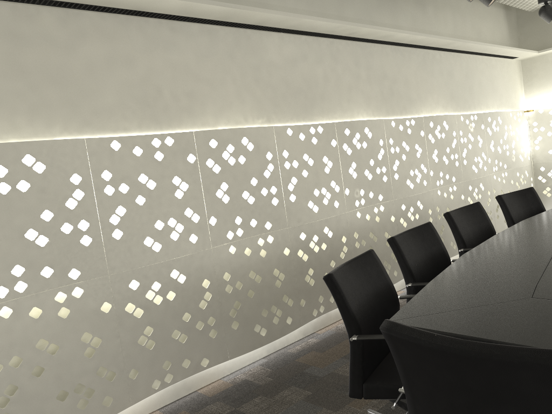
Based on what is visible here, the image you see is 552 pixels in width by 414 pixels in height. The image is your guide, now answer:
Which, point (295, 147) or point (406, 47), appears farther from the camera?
point (406, 47)

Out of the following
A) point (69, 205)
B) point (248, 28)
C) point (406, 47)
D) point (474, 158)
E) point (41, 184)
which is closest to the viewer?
point (41, 184)

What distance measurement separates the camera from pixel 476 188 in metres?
4.79

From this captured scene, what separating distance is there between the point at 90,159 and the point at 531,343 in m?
1.92

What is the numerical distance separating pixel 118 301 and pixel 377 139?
7.61ft

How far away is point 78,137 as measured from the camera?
2260 mm

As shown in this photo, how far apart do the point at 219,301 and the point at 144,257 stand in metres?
0.54

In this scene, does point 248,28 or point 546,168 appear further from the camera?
point 546,168

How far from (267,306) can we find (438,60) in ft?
9.91

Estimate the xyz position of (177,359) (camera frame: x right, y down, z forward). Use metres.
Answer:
(-0.52, 0.80, 2.51)

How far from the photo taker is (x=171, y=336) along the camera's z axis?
97.7 inches

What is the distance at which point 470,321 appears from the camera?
1306mm

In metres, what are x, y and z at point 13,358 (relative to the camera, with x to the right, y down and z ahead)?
(-1.12, 0.65, 2.04)

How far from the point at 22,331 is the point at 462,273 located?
5.93 feet

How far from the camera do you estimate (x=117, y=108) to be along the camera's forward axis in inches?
94.2

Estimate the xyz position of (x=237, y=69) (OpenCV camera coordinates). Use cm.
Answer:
(-23, -84, 291)

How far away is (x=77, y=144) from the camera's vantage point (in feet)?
7.19

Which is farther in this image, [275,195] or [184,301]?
[275,195]

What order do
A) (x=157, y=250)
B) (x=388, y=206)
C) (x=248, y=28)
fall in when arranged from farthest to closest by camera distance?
1. (x=388, y=206)
2. (x=248, y=28)
3. (x=157, y=250)

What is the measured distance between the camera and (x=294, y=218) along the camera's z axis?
3093mm

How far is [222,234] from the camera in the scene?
107 inches

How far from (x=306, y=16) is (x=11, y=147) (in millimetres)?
1850

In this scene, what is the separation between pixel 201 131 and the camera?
8.66 feet
